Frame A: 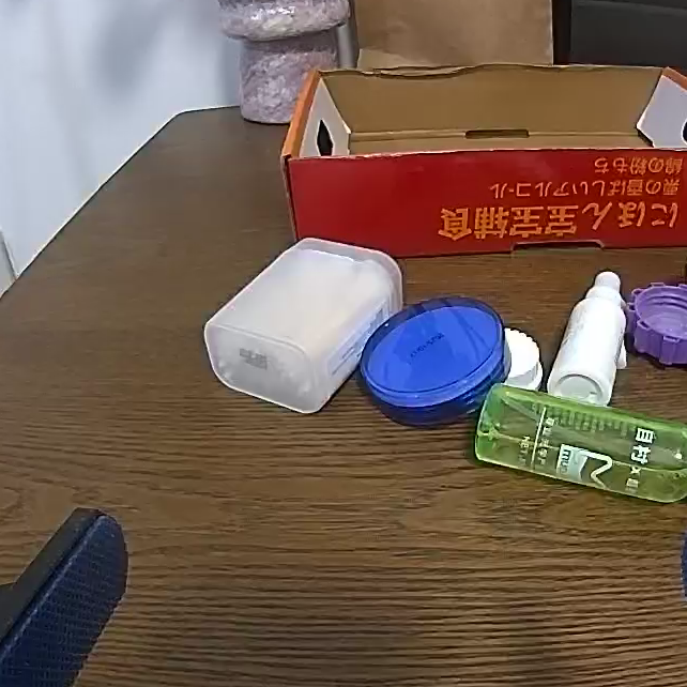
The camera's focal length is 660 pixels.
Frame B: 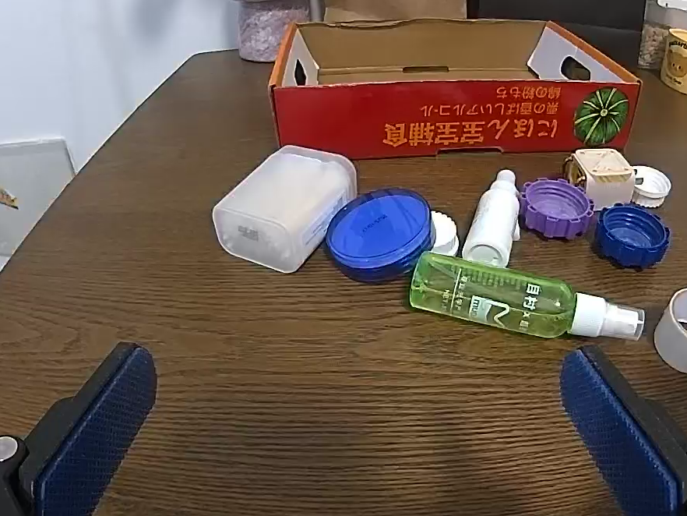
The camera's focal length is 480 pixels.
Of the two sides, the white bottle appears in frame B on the right.
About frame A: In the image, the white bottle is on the right.
